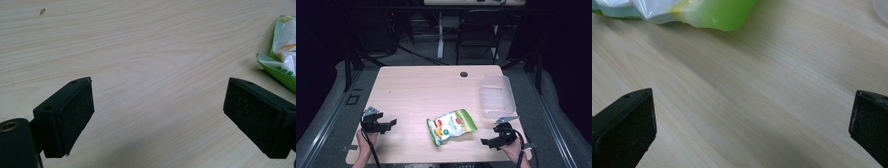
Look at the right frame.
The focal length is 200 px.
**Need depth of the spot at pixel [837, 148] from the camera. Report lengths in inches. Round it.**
5 inches

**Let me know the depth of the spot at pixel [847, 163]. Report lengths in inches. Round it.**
5 inches

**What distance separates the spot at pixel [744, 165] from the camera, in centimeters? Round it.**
14 centimeters

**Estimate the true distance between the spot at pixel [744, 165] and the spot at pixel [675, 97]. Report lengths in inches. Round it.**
3 inches

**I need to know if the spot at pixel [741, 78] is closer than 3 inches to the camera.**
nope

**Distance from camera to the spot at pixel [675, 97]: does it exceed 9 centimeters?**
yep

